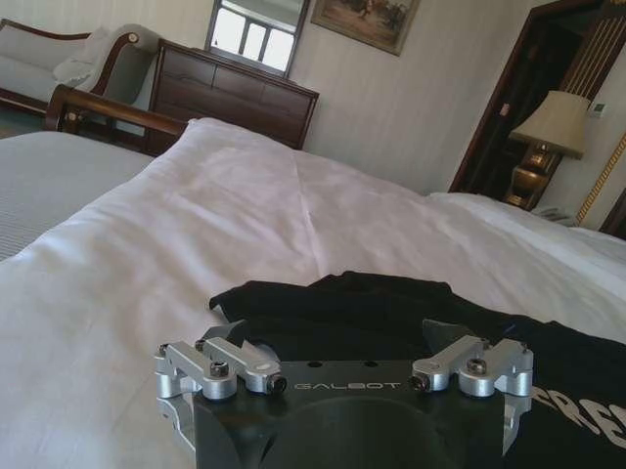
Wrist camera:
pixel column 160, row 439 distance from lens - 206 mm
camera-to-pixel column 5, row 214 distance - 703 mm
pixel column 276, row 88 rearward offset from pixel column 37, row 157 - 1769 mm
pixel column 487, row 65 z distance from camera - 3361 mm
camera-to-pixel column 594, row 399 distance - 410 mm
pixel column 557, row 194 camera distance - 2455 mm
